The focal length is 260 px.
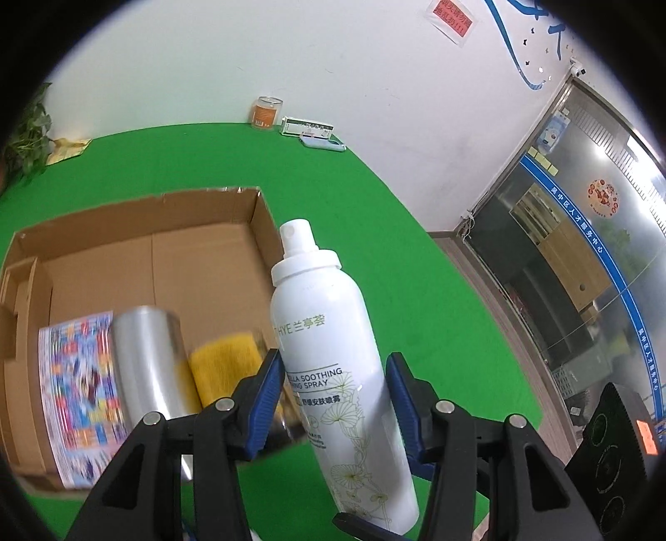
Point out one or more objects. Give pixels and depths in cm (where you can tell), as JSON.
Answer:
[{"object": "colourful box", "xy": [79, 395]}, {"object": "cardboard box", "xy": [158, 258], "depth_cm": 30.2}, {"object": "white spray bottle", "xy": [333, 358], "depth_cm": 10.0}]

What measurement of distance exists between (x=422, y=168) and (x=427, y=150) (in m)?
0.14

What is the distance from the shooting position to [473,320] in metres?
0.51

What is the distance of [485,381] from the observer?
1.361 feet

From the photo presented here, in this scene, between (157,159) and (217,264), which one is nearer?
(217,264)

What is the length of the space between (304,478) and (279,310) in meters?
0.24

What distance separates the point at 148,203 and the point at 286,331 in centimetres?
33.6

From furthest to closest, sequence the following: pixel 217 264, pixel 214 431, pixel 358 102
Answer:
pixel 358 102, pixel 217 264, pixel 214 431

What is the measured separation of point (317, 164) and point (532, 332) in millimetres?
2339

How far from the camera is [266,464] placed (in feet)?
0.74

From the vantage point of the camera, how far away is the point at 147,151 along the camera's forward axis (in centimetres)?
45.0

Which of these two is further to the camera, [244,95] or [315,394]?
[244,95]

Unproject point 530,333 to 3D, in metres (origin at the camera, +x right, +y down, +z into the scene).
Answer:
(1.799, 0.439, 1.798)

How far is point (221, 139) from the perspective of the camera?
1.890 ft

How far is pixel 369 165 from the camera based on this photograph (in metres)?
1.12

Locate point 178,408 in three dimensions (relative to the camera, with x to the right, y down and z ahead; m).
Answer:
(-0.125, 0.099, 0.160)

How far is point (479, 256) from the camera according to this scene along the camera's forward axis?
2179mm

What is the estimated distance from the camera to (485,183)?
68.25 inches
